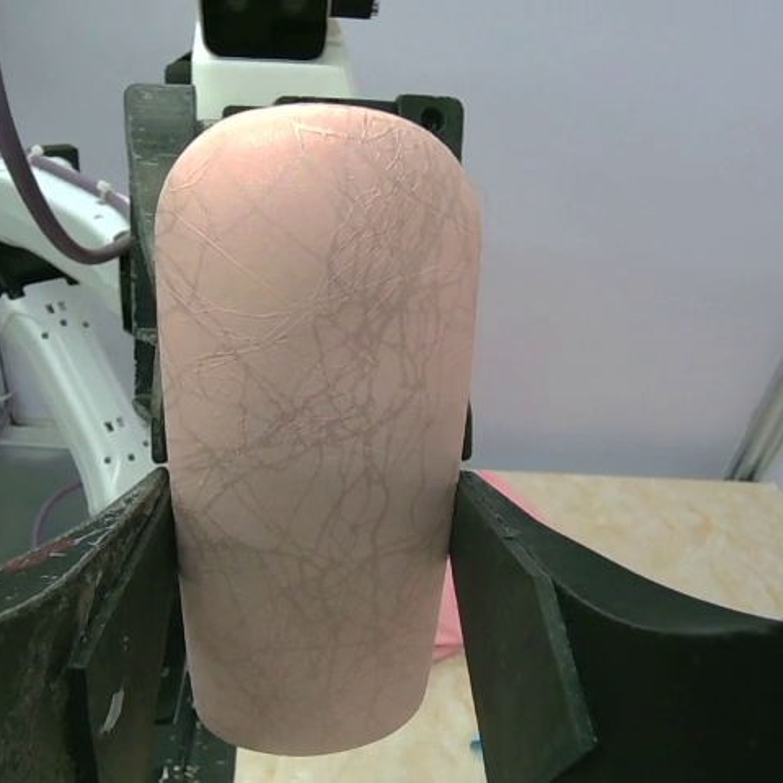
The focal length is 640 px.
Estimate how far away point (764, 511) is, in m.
0.819
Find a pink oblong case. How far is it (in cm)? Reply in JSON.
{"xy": [320, 227], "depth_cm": 10.3}
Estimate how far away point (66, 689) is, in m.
0.075
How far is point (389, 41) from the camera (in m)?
0.623
